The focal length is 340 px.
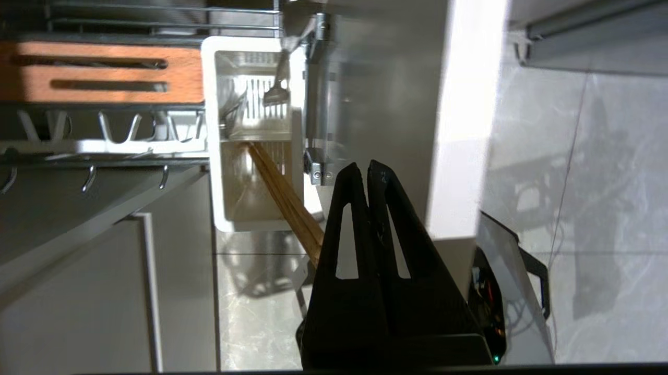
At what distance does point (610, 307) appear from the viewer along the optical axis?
1103 mm

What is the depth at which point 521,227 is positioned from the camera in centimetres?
98.2

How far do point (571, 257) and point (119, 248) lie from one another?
3.899 ft

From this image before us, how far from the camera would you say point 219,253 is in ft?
2.943

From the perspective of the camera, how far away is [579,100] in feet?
2.966

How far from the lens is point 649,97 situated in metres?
0.926

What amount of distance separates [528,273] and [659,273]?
73.6 cm

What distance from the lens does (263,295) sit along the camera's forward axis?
94.8 centimetres

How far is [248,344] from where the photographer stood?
98.7 centimetres

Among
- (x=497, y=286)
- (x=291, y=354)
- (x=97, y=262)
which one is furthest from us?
(x=291, y=354)

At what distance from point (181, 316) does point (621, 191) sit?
1220mm

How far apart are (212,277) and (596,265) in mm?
1157

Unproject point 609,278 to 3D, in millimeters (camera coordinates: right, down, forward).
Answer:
(899, 277, 1072)

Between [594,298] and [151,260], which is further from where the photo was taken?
[594,298]

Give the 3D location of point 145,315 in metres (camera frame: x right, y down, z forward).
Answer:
(-0.253, 0.168, 0.456)

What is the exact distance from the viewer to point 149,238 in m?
0.465

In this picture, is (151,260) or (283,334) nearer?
(151,260)

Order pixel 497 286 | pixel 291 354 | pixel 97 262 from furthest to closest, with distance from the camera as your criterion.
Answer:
pixel 291 354, pixel 497 286, pixel 97 262

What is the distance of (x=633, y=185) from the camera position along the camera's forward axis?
991 mm

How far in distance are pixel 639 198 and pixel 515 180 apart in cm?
42.3

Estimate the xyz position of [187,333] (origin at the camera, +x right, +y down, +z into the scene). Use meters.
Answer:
(-0.270, 0.264, 0.630)

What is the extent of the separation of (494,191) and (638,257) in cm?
57.6
